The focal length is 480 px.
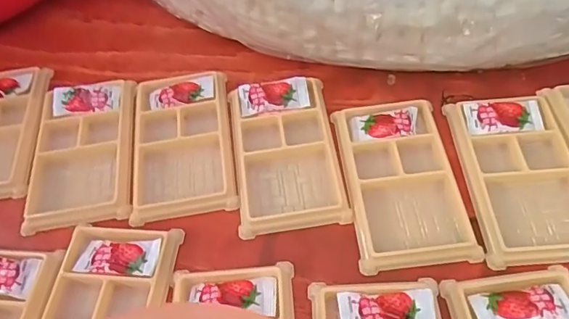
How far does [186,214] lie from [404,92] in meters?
0.20

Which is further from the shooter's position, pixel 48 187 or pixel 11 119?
pixel 11 119

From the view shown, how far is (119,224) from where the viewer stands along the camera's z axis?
1.149 feet

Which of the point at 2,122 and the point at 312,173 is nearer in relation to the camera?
the point at 312,173

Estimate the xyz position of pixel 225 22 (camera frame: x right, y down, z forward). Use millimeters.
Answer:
(-50, -116, 407)

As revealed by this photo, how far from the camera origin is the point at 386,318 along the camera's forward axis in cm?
28.7

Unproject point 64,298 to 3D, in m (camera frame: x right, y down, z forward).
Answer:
(-0.145, 0.092, 0.318)

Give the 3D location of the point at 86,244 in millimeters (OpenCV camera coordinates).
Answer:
(-140, 60, 340)

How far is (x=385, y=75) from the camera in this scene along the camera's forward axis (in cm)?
41.5

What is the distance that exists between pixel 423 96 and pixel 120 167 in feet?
0.82

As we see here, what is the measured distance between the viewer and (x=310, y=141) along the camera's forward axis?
384 millimetres

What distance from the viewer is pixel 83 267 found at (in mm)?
325

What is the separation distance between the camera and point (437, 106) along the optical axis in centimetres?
39.2

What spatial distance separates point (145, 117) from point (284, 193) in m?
0.13

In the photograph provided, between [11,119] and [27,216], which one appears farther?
[11,119]

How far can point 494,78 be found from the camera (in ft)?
1.32

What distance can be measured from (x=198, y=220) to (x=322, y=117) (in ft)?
0.41

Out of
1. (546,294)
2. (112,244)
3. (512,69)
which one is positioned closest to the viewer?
(546,294)

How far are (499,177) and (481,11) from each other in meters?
0.12

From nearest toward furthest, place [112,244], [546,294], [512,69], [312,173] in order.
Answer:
[546,294] < [112,244] < [312,173] < [512,69]

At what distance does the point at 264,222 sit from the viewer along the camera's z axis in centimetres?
33.8

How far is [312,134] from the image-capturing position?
38.5cm

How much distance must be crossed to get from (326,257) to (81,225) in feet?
0.58
